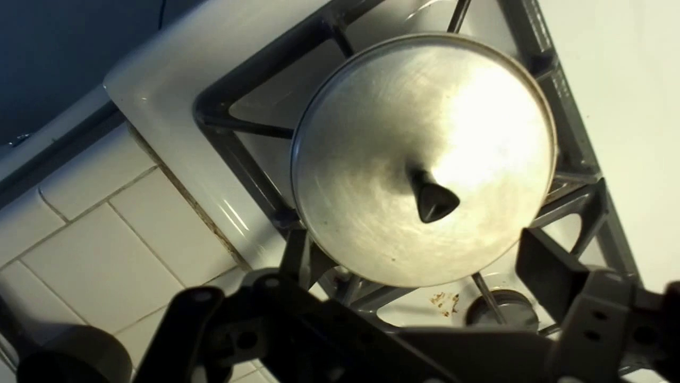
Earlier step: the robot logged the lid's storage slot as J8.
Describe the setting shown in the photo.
It is a kitchen, with a white stove next to a tiled counter.
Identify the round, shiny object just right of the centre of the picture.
It is a metal lid with a knob on top.
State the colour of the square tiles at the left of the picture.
White or off-white
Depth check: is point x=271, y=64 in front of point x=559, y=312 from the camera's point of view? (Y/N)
N
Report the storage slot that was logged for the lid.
J8
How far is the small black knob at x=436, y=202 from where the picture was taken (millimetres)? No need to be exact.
200 mm
